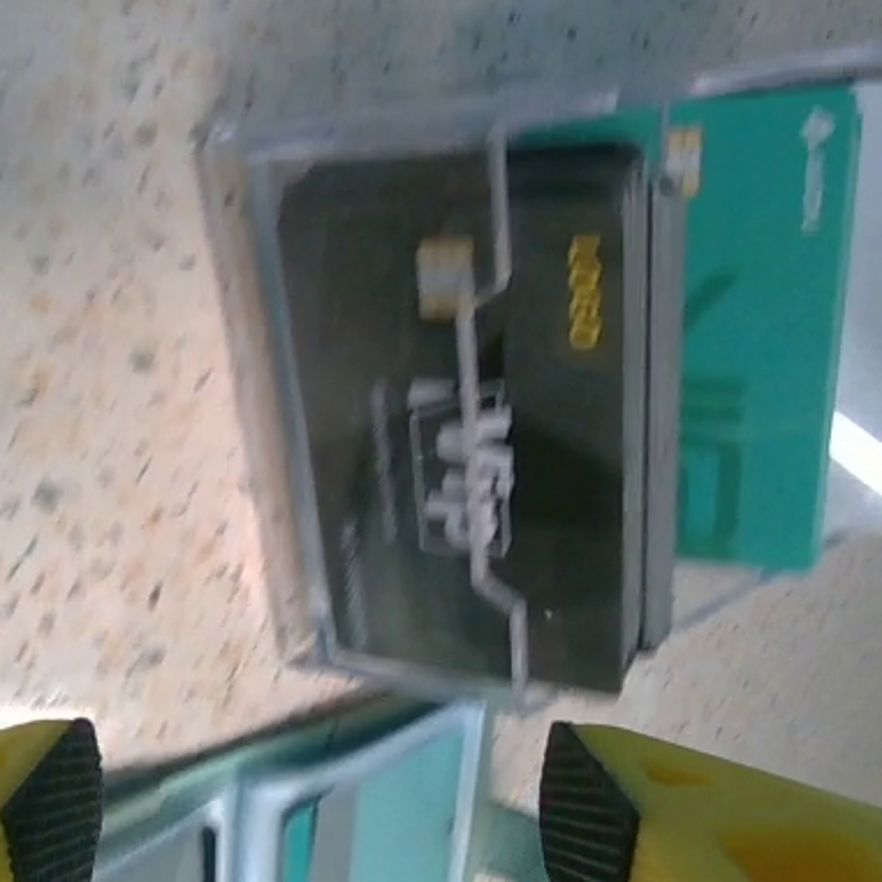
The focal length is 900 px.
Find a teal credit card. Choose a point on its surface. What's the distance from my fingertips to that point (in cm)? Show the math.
Where the fingertips would meet: pixel (319, 767), depth ≈ 9.3 cm
Teal credit card: pixel (762, 165), depth ≈ 15.1 cm
Ahead = object depth - fingertip depth = 15.1 - 9.3 = 5.8 cm
Right of the fingertips ≈ 7.6 cm
Down from the fingertips ≈ -8.0 cm
Straight-line distance = √(ahead² + right² + down²) = √(5.8² + 7.6² + (-8.0)²) = 12.5 cm
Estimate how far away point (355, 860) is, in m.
0.195
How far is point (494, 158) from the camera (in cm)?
12.9
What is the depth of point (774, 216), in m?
0.153
